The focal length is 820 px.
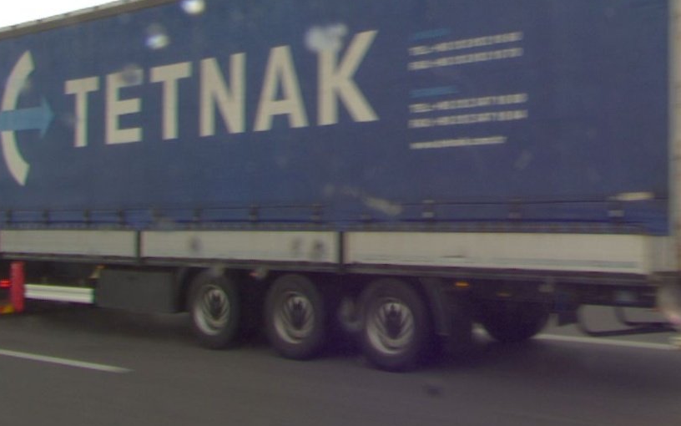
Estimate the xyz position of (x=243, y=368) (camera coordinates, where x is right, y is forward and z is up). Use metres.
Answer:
(-0.90, 8.46, -1.46)

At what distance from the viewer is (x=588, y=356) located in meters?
8.21

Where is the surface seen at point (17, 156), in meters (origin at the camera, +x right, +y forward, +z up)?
(-4.32, 12.58, 0.76)

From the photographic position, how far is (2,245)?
42.2ft

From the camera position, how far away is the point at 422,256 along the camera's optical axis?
25.1 feet

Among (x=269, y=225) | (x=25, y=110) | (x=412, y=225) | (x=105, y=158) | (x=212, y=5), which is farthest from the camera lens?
(x=25, y=110)

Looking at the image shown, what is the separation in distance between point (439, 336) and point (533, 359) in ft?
4.19

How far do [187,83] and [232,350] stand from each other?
2.94 metres

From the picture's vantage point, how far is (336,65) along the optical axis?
329 inches

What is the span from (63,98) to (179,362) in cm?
442

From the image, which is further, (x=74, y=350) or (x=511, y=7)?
(x=74, y=350)

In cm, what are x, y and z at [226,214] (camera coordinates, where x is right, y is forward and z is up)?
(-120, 952, -1)

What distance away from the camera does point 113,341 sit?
10715mm

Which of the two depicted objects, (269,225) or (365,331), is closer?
(365,331)

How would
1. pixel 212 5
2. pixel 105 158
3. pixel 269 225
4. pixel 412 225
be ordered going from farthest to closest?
pixel 105 158
pixel 212 5
pixel 269 225
pixel 412 225

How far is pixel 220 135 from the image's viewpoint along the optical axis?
9559 millimetres

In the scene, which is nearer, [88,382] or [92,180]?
[88,382]

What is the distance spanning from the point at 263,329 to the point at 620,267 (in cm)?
442

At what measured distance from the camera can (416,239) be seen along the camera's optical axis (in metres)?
7.59

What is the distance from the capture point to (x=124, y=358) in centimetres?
942

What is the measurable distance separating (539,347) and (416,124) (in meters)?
2.97

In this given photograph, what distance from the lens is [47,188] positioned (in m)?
12.0

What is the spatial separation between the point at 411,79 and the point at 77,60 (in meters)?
5.62
